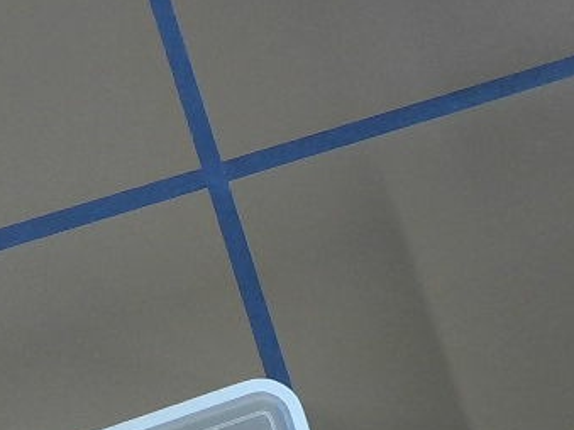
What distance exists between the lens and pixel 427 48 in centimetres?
38.4

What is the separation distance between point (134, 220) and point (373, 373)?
13.1 cm

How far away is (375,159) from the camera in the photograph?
375 millimetres

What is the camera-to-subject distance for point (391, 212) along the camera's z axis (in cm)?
37.1

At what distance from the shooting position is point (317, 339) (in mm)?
361

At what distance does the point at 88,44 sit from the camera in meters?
0.386

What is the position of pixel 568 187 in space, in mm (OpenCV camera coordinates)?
(135, -13, 372)

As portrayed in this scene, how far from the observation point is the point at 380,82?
1.253 feet

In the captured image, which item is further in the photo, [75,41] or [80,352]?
[75,41]

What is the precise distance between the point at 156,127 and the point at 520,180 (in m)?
0.175

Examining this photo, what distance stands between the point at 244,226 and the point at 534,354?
148mm

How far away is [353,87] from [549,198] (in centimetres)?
10.8

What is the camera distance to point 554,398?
355 millimetres

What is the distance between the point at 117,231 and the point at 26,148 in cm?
5.9

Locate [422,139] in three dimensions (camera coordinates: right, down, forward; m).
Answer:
(0.065, -0.036, 0.377)

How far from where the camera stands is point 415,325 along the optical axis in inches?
14.22

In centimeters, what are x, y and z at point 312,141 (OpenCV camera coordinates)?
(1.2, -3.5, 37.7)

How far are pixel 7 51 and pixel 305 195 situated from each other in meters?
0.158

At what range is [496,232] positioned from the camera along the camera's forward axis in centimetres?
36.8

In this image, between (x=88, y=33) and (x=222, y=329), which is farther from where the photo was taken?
(x=88, y=33)
